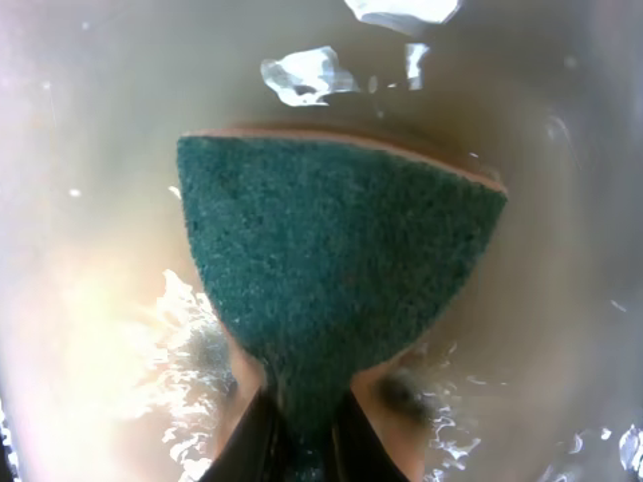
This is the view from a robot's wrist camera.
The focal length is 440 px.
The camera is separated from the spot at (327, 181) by eight centimetres.
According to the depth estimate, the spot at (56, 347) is eleven centimetres from the camera.
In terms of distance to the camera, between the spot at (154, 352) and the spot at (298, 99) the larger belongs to the spot at (154, 352).
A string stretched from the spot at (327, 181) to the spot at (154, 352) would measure seven centimetres.
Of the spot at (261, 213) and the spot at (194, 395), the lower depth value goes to the spot at (261, 213).
